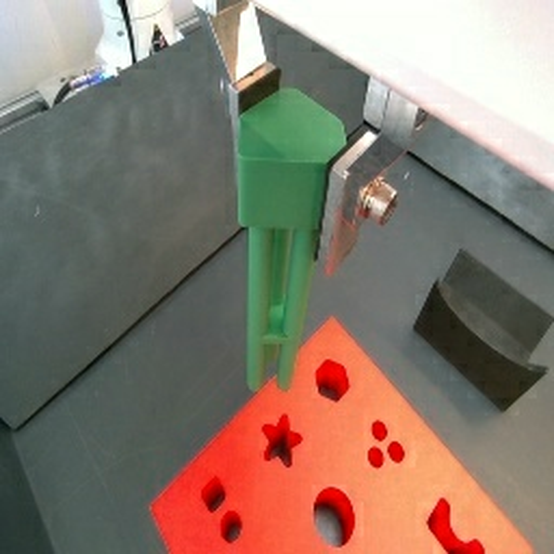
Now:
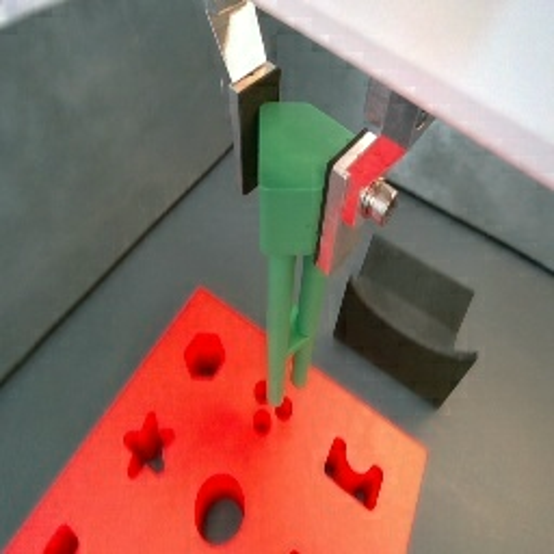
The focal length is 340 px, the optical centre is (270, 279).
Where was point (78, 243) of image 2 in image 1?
[215, 215]
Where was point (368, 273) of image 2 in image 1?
[452, 282]
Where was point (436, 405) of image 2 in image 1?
[504, 407]
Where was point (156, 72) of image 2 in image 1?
[283, 82]
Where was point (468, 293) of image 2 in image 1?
[547, 318]
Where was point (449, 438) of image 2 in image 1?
[512, 438]
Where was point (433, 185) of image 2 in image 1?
[526, 211]
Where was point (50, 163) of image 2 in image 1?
[203, 150]
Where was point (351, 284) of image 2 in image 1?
[437, 288]
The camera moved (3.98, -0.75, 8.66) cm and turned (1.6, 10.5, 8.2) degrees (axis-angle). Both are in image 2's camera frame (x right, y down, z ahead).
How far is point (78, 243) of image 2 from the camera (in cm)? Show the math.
Same point in image 1: (215, 215)
Lens distortion: small, but non-square pixels can throw off triangulation
Depth by eye ≈ 37.3 cm
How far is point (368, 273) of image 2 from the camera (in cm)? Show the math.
Same point in image 1: (452, 282)
Lens distortion: small
With the camera's turn undone = (452, 282) rotated by (-1.6, -10.5, -8.2) degrees = (378, 271)
Disparity in x = 378 − 368 = 10 px
Pixels from centre = 378 − 270 = 108 px
Depth = (focal length × move right − pixels from centre × move ahead) / disparity = (340 × 3.98 − 108 × 8.66) / 10 = (1353.2 − 935.28) / 10 = 417.92 / 10 = 41.8 cm
